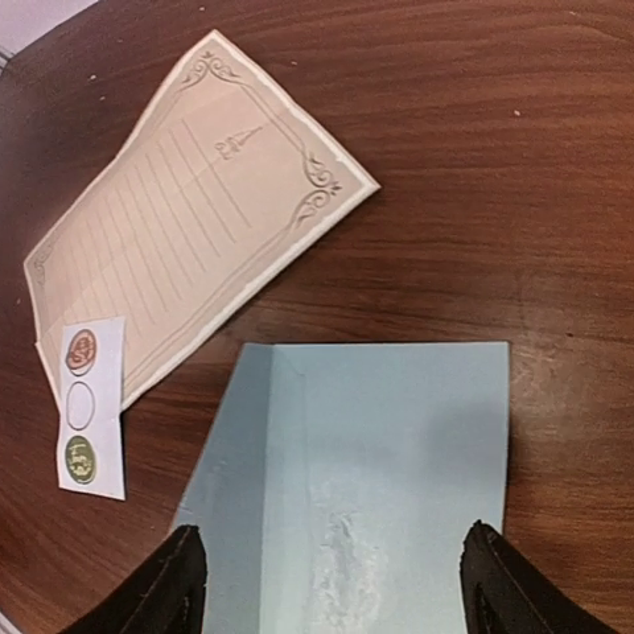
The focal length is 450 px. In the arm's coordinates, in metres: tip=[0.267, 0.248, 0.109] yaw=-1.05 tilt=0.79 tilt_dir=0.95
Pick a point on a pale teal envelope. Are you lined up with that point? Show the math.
Pale teal envelope: pixel (353, 461)
Spot straight below the gripper: (420, 499)
Offset right in the picture: about -0.029 m
Offset up in the picture: about 0.018 m
Picture right, in the arm's axes = (cos(yaw), sin(yaw)) = (cos(-1.05), sin(-1.05)) = (0.498, -0.867)
Picture up, in the arm's axes = (-sin(yaw), cos(yaw)) = (0.867, 0.498)
Move = offset right * picture right + offset up * picture up = -0.029 * (0.498, -0.867) + 0.018 * (0.867, 0.498) = (0.001, 0.034) m
Target = tip + move = (0.267, 0.248) + (0.001, 0.034) = (0.268, 0.282) m
Length of the move = sqrt(0.001^2 + 0.034^2) = 0.034 m
Lined up (within 0.02 m)? 0.034 >= 0.02, so no
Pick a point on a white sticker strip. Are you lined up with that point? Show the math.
White sticker strip: pixel (89, 452)
Spot straight below the gripper: (420, 499)
Offset right in the picture: about -0.207 m
Offset up in the picture: about 0.014 m
Picture right, in the arm's axes = (cos(yaw), sin(yaw)) = (cos(-1.05), sin(-1.05)) = (0.498, -0.867)
Picture up, in the arm's axes = (-sin(yaw), cos(yaw)) = (0.867, 0.498)
Move = offset right * picture right + offset up * picture up = -0.207 * (0.498, -0.867) + 0.014 * (0.867, 0.498) = (-0.091, 0.186) m
Target = tip + move = (0.267, 0.248) + (-0.091, 0.186) = (0.176, 0.434) m
Length of the move = sqrt((-0.091)^2 + 0.186^2) = 0.207 m
Lined up (within 0.02 m)? 0.207 >= 0.02, so no
